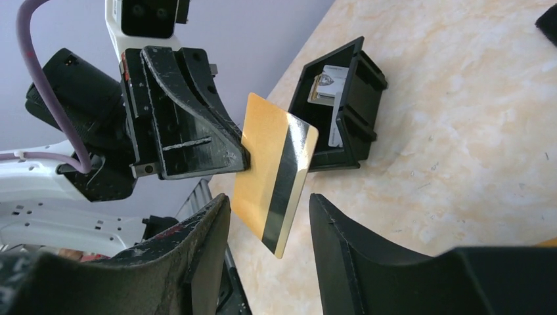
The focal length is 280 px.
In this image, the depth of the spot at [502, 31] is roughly 32.4 cm.
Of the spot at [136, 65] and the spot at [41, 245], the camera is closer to the spot at [136, 65].
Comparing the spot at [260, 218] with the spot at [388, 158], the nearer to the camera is the spot at [260, 218].
